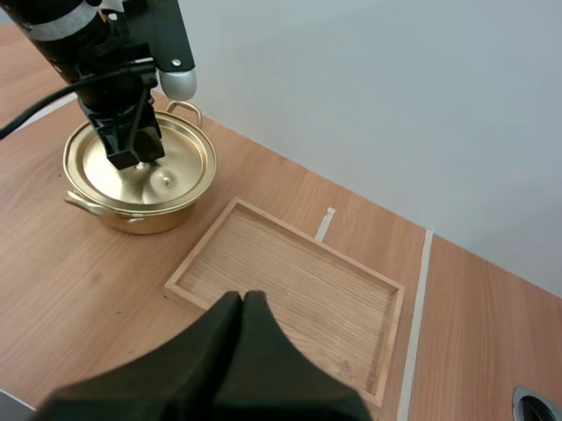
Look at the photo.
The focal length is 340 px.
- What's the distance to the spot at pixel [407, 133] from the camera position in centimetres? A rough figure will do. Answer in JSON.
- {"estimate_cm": 47}
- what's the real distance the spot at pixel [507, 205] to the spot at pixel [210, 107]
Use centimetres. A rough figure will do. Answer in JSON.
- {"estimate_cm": 48}
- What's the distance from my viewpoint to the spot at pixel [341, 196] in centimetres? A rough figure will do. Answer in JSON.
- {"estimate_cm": 56}
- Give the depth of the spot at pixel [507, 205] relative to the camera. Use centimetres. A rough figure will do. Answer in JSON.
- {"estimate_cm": 48}
